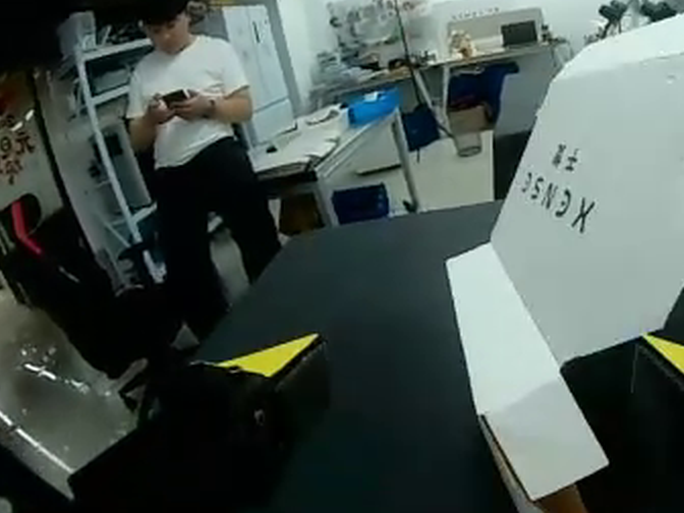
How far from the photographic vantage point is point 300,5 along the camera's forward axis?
175.24 inches

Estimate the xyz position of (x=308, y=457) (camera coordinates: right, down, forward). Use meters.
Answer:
(-0.047, 0.204, 0.410)

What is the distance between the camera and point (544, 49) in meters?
3.35

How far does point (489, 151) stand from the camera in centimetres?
332.1

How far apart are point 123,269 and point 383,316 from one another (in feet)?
9.00

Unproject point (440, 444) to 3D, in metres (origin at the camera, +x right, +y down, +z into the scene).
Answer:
(0.079, 0.177, 0.365)

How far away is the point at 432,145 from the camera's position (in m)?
3.97

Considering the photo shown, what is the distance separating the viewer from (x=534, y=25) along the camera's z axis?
11.386ft

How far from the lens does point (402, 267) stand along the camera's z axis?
66.6 cm

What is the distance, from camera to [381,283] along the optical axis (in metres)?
0.65

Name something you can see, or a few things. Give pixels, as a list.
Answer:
- larger white panel (613, 172)

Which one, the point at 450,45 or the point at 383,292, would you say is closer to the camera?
the point at 383,292

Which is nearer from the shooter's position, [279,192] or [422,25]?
[279,192]

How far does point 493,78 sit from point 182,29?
3.14 meters

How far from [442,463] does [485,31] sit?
451.5cm

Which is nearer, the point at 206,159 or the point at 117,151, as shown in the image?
the point at 206,159

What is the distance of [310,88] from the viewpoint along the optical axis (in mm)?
4599

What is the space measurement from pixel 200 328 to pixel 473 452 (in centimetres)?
146.7
